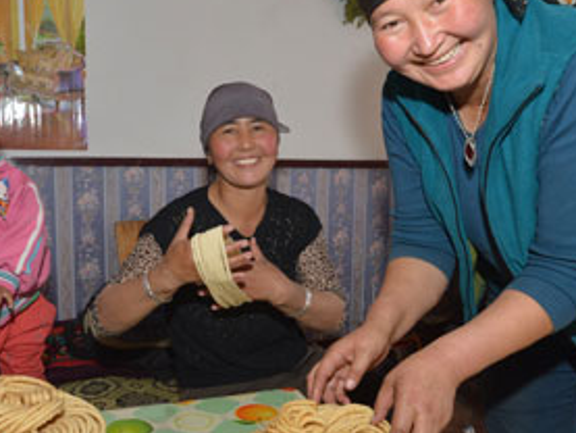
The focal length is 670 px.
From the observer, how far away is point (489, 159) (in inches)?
44.6

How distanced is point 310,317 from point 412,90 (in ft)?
2.54

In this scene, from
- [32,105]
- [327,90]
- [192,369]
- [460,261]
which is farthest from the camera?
[327,90]

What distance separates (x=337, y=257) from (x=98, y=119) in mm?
1527

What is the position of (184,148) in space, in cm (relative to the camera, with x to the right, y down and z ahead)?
(-54, -34, 344)

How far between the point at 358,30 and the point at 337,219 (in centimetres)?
106

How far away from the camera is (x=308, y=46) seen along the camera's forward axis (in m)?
3.72

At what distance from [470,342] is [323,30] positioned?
307 centimetres

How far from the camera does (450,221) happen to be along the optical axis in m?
1.32

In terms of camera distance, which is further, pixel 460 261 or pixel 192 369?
pixel 192 369

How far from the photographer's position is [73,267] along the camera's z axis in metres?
3.25

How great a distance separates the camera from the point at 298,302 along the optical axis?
1797 millimetres

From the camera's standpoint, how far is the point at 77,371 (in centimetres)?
253

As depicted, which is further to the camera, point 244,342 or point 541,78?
point 244,342

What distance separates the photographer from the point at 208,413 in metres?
1.30

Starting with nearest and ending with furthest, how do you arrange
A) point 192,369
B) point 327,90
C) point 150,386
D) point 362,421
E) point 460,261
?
point 362,421
point 460,261
point 192,369
point 150,386
point 327,90

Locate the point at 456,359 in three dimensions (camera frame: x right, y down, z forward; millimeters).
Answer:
(220, 189, 899)

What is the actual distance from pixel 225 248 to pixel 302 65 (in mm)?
2509

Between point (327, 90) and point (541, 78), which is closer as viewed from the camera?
point (541, 78)

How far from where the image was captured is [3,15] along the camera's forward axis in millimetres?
3034

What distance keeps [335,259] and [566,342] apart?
101 inches

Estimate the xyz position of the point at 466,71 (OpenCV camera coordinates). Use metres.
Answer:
(0.27, -0.22, 1.07)

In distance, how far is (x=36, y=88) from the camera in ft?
10.2
